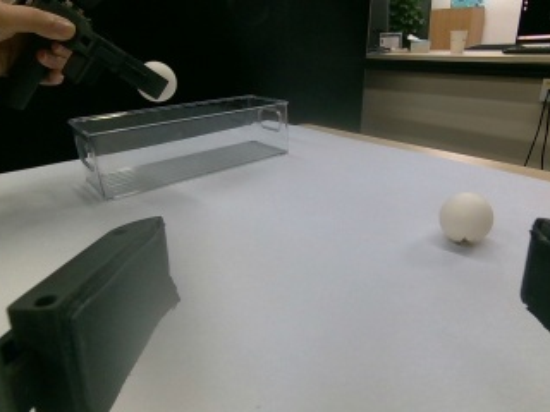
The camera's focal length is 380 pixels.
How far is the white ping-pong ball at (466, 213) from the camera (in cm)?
28.5
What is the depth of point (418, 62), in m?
1.654
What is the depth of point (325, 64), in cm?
122.9
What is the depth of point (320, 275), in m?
0.261
